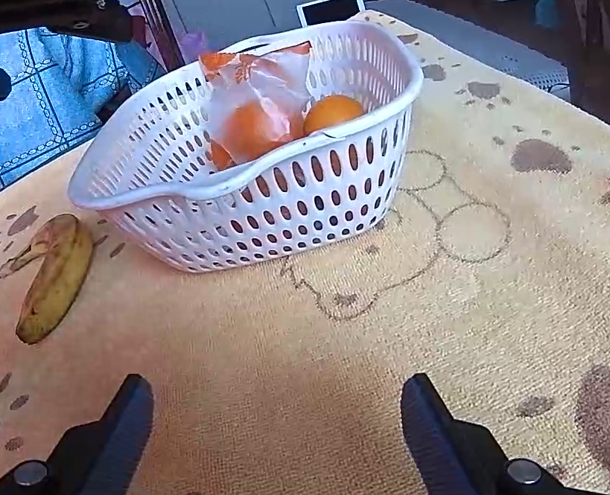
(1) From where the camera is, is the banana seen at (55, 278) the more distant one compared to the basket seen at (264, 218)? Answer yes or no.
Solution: Yes
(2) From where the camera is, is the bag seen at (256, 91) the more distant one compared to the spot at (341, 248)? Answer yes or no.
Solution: Yes
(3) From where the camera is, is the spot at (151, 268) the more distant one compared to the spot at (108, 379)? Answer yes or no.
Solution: Yes
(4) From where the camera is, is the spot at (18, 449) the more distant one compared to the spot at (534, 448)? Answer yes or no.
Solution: Yes
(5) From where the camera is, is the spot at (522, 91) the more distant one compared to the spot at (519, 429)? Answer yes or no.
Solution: Yes
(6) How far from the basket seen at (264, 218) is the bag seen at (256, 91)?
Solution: 4.4 inches
